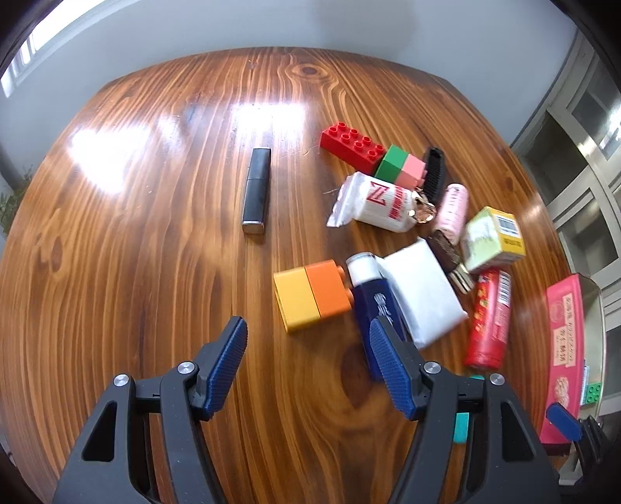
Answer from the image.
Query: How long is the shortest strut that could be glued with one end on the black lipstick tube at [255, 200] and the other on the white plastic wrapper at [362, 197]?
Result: ~0.048 m
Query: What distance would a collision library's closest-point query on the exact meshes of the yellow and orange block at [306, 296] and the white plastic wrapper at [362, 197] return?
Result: ~0.043 m
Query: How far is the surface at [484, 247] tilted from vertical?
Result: ~0 degrees
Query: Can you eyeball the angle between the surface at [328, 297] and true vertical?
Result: ~89 degrees
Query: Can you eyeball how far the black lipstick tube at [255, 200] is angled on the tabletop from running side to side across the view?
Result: ~88 degrees
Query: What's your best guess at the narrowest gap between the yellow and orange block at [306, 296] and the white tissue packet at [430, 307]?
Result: ~0.036 m
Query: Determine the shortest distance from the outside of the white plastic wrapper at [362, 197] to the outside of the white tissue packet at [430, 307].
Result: ~0.010 m
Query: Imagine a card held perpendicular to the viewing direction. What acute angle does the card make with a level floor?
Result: ~27 degrees
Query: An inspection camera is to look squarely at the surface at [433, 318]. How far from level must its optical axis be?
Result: ~85 degrees
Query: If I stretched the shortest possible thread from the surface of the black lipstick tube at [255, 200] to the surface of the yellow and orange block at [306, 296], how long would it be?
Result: ~0.044 m
